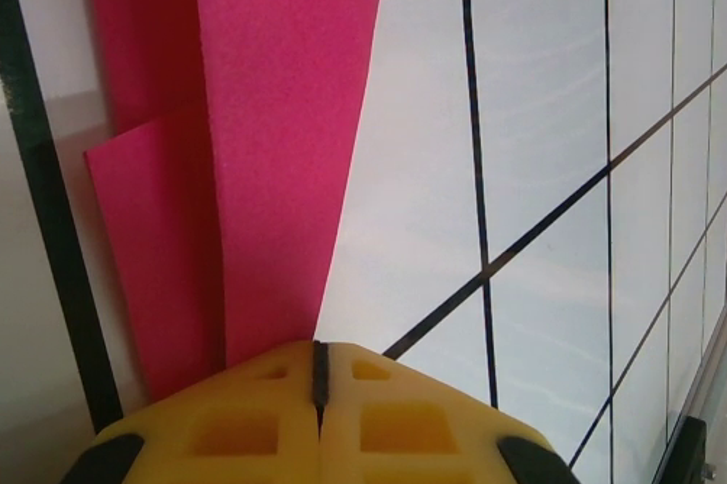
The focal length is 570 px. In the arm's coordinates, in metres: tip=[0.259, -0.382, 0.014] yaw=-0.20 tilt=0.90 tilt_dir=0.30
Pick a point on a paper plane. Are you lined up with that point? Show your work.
Paper plane: pixel (286, 74)
Where the gripper would land, going straight down: (293, 362)
Offset right in the picture ≈ -0.008 m
Offset up in the picture ≈ 0.048 m
Picture right, in the arm's axes = (cos(yaw), sin(yaw)) = (cos(-0.20), sin(-0.20)) = (0.980, -0.199)
Picture up, in the arm's axes = (-sin(yaw), cos(yaw)) = (0.199, 0.980)
Move = offset right × picture right + offset up × picture up = -0.008 × (0.980, -0.199) + 0.048 × (0.199, 0.980) = (0.002, 0.049) m
Target = tip + move = (0.259, -0.382) + (0.002, 0.049) = (0.261, -0.333) m
Length of the move = √(0.002² + 0.049²) = 0.049 m
Lined up (within 0.02 m)? 0.049 ≥ 0.02, so no
